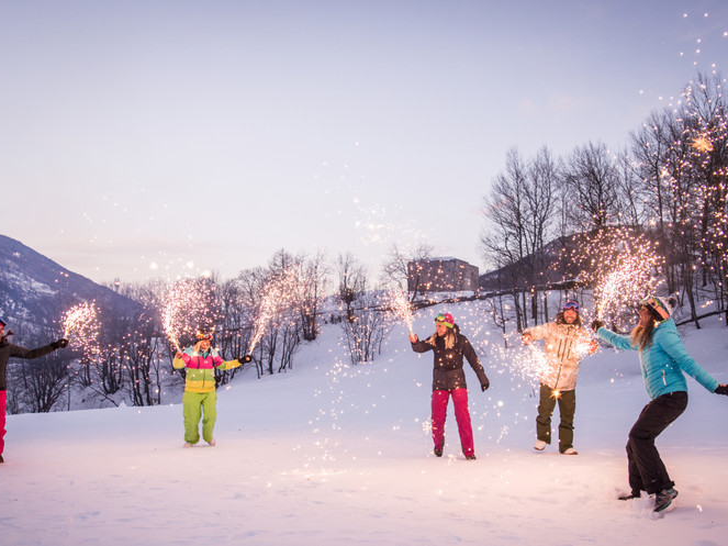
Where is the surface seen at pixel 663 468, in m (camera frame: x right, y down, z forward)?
(2.78, 1.81, 4.74)

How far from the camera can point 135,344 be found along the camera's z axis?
174 feet

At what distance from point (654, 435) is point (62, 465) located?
755cm

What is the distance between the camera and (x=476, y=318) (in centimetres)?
4446

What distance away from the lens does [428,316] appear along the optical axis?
1965 inches

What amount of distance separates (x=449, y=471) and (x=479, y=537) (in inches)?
100

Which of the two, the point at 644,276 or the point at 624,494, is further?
the point at 644,276

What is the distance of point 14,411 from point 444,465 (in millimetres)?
56862

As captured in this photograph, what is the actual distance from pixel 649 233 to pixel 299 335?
113 feet

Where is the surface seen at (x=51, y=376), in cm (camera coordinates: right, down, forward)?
(-3086, 1021, 5249)

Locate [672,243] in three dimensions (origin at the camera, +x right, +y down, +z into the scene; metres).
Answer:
(19.28, -1.84, 31.92)

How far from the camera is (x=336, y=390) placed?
1052 inches

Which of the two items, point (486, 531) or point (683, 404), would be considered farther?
point (683, 404)

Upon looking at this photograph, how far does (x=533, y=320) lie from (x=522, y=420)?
1083 inches

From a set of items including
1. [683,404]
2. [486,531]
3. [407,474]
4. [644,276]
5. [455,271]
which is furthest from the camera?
[455,271]

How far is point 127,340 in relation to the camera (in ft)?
176

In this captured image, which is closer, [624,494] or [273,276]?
[624,494]

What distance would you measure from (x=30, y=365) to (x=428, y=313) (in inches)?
1616

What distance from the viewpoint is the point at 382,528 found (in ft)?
13.8

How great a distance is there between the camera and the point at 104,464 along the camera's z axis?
7505 mm

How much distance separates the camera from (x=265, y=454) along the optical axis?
27.1 ft

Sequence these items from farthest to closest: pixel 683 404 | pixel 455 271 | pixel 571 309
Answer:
pixel 455 271 → pixel 571 309 → pixel 683 404

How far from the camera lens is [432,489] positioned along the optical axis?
558 cm
